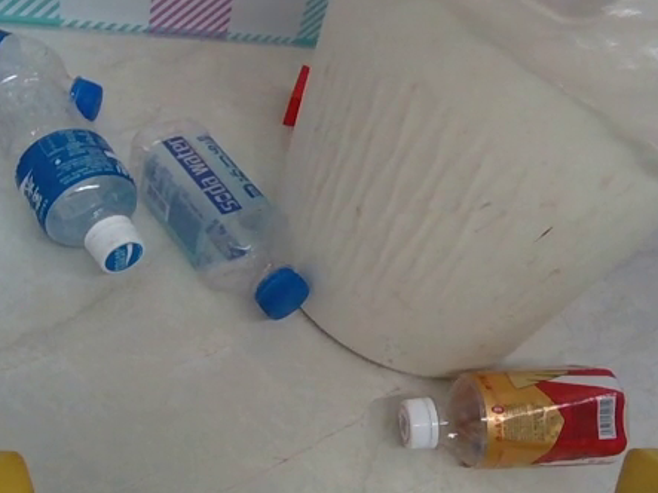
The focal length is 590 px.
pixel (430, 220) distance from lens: 296 mm
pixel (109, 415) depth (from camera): 314 mm
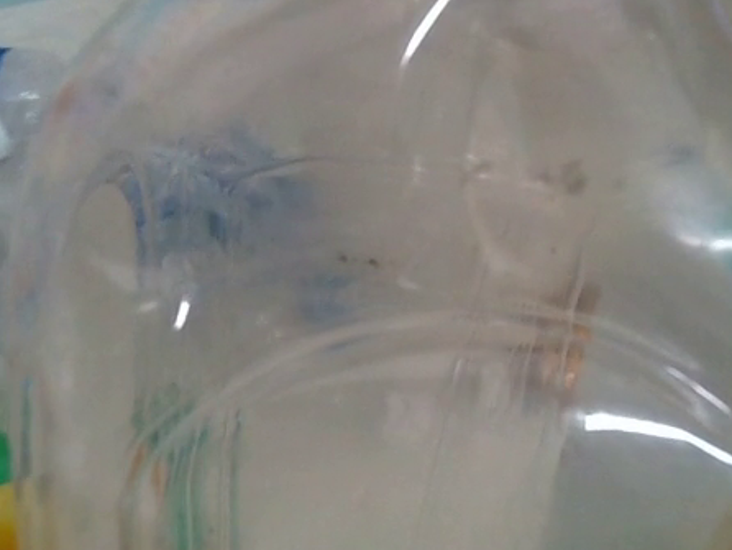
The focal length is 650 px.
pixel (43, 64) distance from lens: 427 mm
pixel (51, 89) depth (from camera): 419 mm
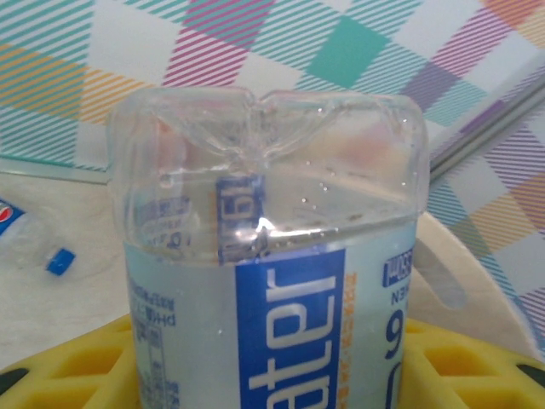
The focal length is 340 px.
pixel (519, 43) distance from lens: 508 mm
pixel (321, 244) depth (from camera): 60 mm
